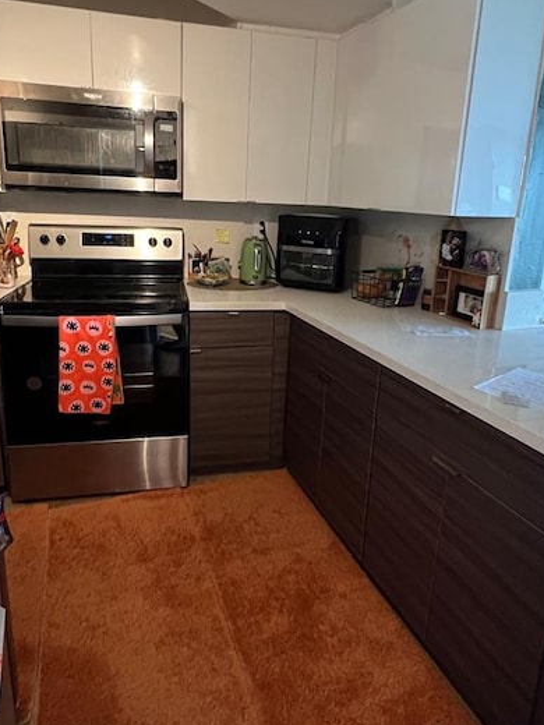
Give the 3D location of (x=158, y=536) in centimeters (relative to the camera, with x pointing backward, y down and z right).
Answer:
(-213, 70, -47)

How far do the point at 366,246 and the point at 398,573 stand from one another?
1675 mm

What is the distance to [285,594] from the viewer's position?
1881mm

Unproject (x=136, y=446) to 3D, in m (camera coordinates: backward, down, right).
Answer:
(-2.33, 0.37, -0.62)

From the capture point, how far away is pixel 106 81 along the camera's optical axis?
216 cm

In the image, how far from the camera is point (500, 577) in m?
1.33

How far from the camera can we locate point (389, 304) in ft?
7.66

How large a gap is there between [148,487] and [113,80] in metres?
1.91

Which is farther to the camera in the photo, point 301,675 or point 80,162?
point 80,162

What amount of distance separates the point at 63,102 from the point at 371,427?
1.89m

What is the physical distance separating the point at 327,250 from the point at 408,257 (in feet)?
1.34

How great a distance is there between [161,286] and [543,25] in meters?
1.93

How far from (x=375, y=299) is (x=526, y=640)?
4.92ft

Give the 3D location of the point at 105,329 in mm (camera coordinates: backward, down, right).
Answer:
(-2052, -149, -693)

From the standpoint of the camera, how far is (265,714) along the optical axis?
58.6 inches

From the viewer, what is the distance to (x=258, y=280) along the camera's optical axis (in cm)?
265

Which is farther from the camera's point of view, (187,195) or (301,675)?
(187,195)

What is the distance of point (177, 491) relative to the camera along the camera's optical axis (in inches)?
95.4

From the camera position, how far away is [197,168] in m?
2.38

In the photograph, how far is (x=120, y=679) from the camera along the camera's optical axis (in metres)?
1.56

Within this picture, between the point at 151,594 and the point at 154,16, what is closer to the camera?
the point at 151,594
